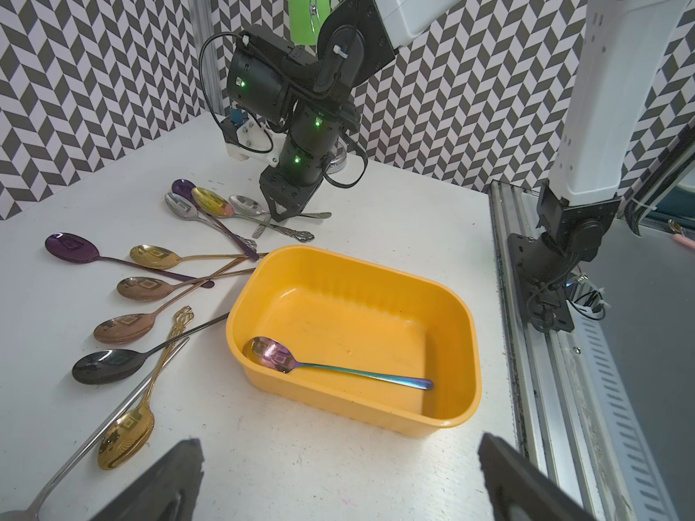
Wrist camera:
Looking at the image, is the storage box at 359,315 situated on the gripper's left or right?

right

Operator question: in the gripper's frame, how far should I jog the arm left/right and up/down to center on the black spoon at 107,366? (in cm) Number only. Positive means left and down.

(+20.3, +10.7)

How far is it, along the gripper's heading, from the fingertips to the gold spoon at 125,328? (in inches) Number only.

7.5

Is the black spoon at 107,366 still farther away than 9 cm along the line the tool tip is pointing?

Yes

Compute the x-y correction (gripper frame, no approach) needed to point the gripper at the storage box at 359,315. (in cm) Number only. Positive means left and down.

(-4.9, +12.3)

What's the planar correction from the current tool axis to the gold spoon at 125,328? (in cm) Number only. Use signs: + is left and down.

(+20.9, +9.7)

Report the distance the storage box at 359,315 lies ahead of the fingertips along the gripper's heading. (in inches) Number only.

9.9

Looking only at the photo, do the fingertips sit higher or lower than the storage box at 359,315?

Lower

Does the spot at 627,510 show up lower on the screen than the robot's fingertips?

Yes

